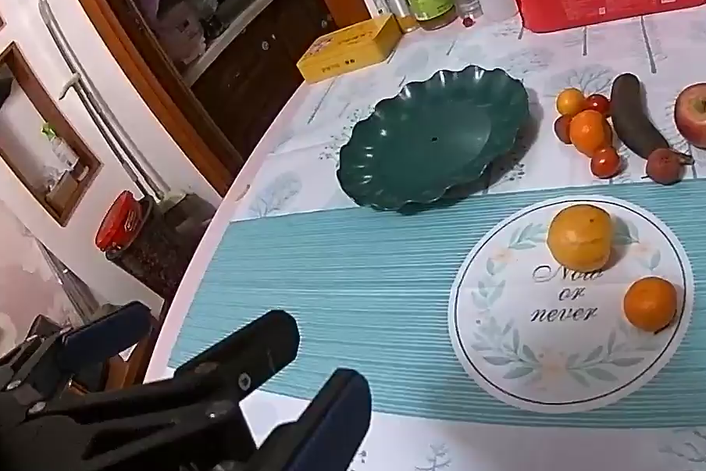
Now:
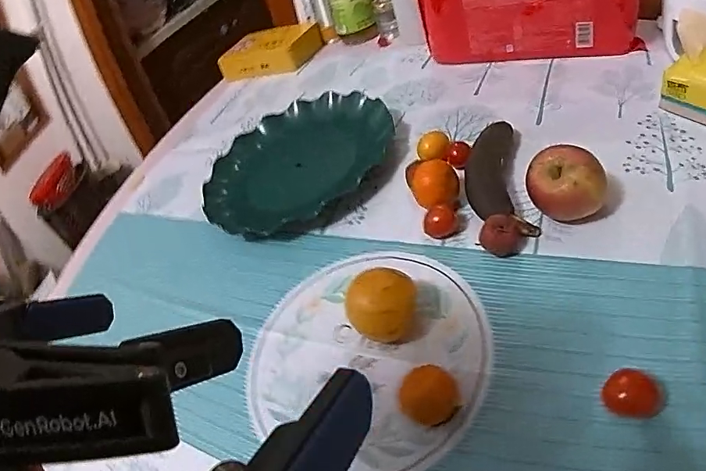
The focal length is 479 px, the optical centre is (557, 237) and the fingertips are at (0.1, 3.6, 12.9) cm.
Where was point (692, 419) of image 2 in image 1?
out of view
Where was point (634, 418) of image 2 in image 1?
out of view
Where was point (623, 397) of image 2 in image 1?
out of view
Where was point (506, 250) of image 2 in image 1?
[672, 178]
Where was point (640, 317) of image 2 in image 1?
out of view
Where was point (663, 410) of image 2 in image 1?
out of view
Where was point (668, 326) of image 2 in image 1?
out of view
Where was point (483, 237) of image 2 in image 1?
[651, 169]
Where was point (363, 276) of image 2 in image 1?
[562, 215]
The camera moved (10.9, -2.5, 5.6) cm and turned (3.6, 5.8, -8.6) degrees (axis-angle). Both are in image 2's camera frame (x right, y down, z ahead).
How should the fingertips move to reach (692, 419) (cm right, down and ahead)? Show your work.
Same point in image 1: out of view, so can't triangulate
Depth ≈ 29.3 cm
Right of the camera ≈ 9.0 cm
Down from the camera ≈ 12.0 cm
Offset = (right, down, depth) − fingertips = (9.0, 12.0, 29.3) − (0.1, 3.6, 12.9) = (8.9, 8.4, 16.4) cm
Would the fingertips close on that exact spot? no
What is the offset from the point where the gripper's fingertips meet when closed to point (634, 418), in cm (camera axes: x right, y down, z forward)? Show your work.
Same point in image 1: out of view, so can't triangulate
Depth ≈ 28.9 cm
Right of the camera ≈ 4.9 cm
Down from the camera ≈ 11.6 cm
Offset = (right, down, depth) − fingertips = (4.9, 11.6, 28.9) − (0.1, 3.6, 12.9) = (4.8, 8.0, 16.0) cm
Would the fingertips close on that exact spot? no
